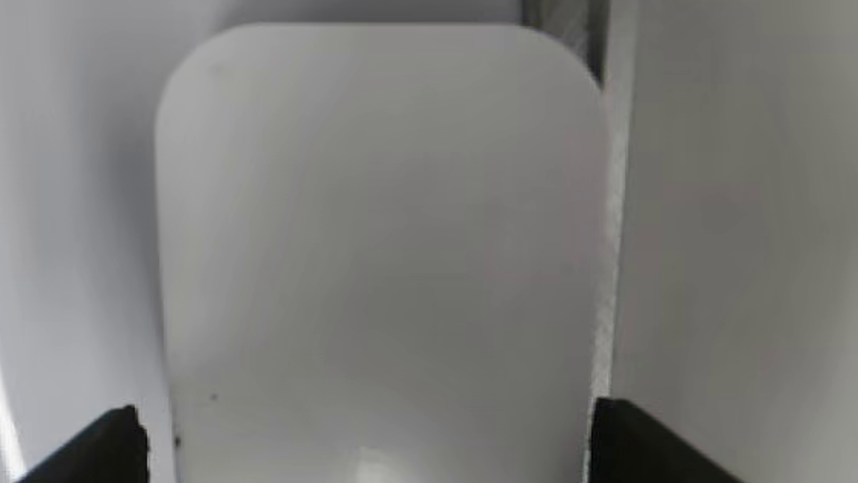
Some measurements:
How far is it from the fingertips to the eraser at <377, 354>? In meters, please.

It measures 0.018 meters.

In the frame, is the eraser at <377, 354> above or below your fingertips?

In the frame, the eraser at <377, 354> is above the fingertips.

